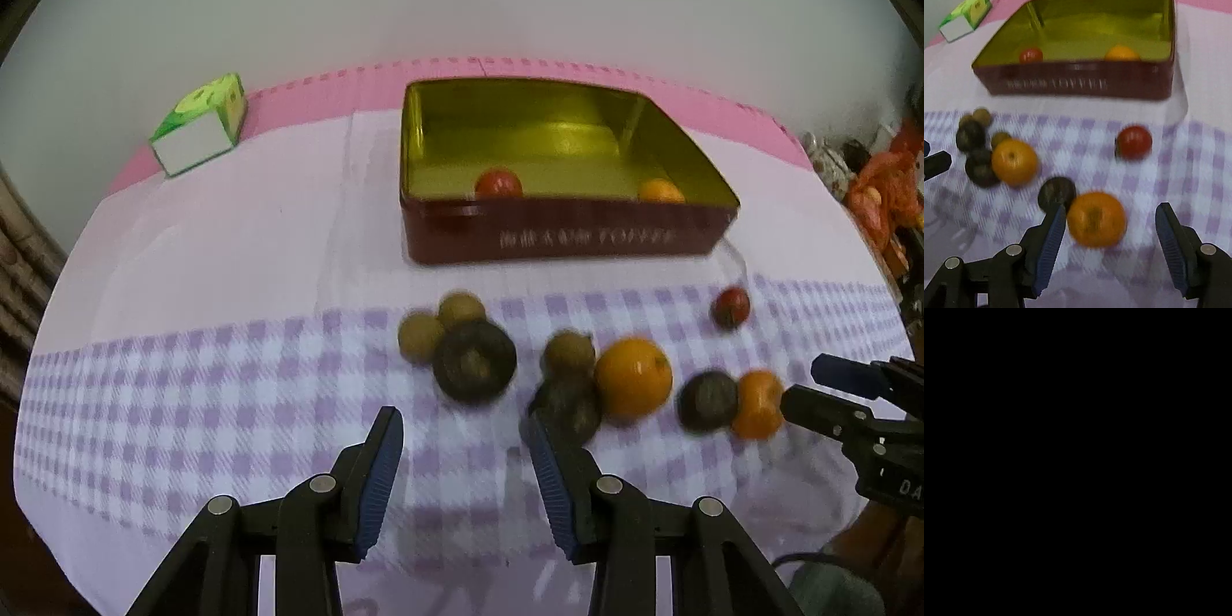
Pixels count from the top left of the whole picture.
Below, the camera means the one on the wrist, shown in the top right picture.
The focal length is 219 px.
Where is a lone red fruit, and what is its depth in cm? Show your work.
Pixel: (1134, 142)
Opposite edges: (1115, 143), (1152, 143)
Apparent size = 1152 − 1115 = 37 px
Physical size ≈ 3.0 cm
Distance = focal length × physical size ÷ apparent size = 219 × 3.0 ÷ 37 = 17.8 cm
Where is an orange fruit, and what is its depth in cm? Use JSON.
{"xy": [1096, 219], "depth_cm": 13.7}
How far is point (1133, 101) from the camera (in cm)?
21.2
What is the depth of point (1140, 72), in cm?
17.8
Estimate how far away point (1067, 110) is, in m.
0.22
